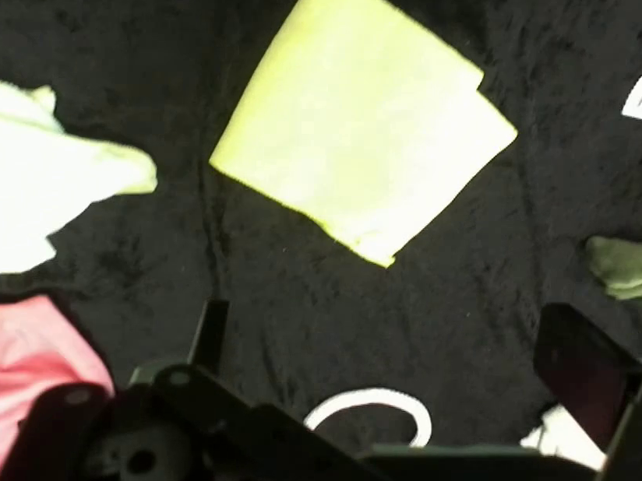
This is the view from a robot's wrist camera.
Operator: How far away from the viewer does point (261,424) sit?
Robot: I'd estimate 3.6 inches.
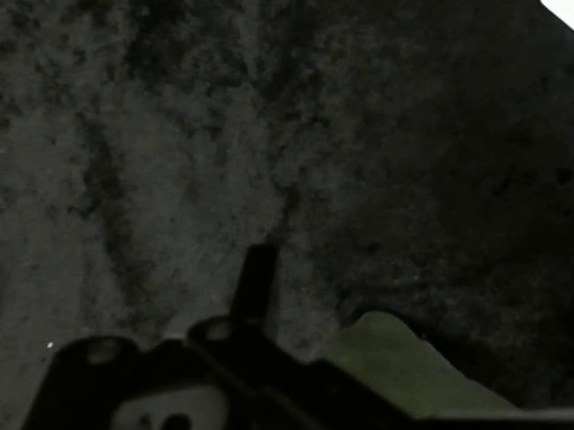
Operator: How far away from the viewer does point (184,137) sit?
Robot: I'd estimate 9.5 inches.
